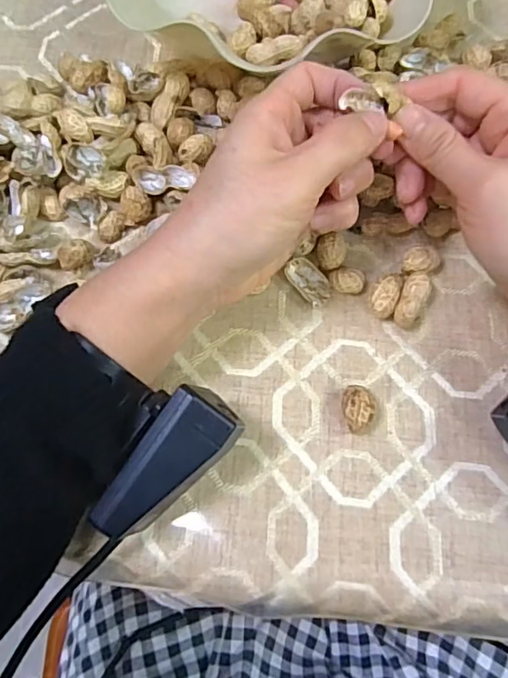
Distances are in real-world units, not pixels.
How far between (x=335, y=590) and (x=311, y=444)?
65 millimetres

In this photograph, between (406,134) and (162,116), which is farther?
(162,116)

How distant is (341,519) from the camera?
26.4cm

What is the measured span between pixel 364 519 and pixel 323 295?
0.373 ft

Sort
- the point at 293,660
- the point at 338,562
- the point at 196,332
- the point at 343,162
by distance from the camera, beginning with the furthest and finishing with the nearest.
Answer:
the point at 293,660 → the point at 196,332 → the point at 338,562 → the point at 343,162

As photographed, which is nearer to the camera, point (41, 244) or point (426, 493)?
point (426, 493)

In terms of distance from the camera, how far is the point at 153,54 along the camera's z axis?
0.34 m

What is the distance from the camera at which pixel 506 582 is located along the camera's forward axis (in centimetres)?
25.4

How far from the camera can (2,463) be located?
21.0 centimetres

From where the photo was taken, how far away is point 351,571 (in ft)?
0.84

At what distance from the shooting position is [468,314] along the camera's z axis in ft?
0.95

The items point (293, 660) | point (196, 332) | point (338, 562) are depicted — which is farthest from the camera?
point (293, 660)

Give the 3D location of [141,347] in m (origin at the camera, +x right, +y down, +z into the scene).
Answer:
(-0.048, 0.002, 0.228)

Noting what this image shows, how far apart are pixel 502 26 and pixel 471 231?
21.6 centimetres

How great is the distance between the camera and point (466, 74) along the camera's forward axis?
0.22 metres

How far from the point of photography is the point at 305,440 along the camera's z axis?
0.900ft

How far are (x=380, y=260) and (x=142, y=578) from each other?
8.02 inches

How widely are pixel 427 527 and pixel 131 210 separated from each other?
225 mm

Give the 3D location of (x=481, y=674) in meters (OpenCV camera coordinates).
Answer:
(0.172, 0.249, 0.425)

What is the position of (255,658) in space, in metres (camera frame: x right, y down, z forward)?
(0.002, 0.241, 0.433)

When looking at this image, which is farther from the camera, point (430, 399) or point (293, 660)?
point (293, 660)

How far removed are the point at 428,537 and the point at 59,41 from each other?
379 mm

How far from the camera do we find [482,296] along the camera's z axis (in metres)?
0.29
